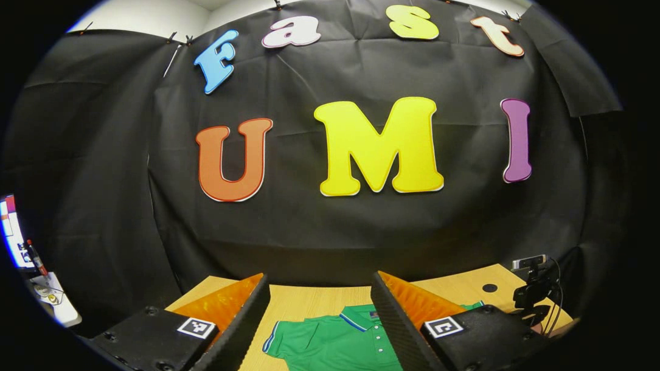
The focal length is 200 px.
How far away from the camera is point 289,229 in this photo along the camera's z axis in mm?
530

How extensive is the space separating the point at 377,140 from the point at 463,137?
0.282 m

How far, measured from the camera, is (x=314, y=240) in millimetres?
526

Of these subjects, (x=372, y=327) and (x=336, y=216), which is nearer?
(x=372, y=327)

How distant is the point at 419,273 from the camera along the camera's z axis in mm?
526

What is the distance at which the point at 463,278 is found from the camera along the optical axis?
47.0 cm

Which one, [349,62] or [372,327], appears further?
[349,62]

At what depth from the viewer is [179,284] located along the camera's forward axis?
531mm

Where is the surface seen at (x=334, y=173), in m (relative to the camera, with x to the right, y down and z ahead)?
(0.013, -0.035, 0.504)

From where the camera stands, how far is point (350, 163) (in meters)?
0.502

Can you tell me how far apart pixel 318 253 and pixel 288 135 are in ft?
1.291

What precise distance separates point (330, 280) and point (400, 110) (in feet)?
1.984

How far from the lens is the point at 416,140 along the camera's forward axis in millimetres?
483

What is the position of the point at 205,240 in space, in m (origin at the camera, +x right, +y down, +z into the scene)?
(-0.427, 0.215, 0.549)

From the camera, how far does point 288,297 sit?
0.482 m

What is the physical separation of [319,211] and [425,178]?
310mm

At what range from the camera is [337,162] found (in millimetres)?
501

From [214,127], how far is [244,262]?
515mm

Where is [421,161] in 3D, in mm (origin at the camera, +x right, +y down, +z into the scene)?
(249, -75, 487)

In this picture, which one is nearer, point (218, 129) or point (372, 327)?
point (372, 327)

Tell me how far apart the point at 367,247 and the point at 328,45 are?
2.372ft
